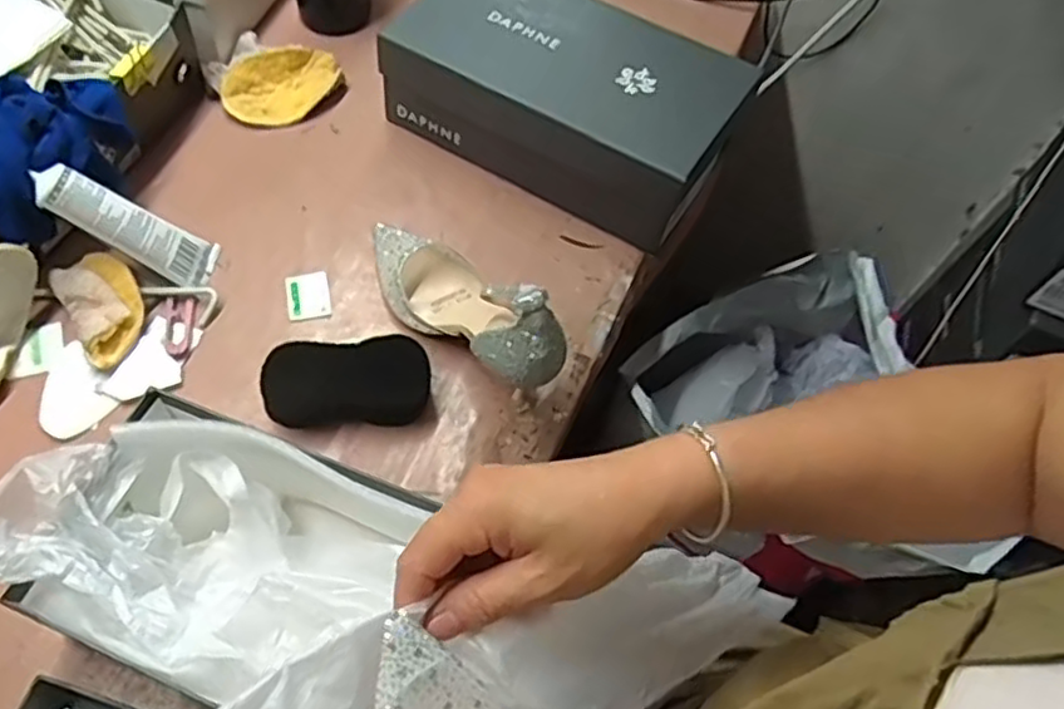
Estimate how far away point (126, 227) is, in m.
0.624
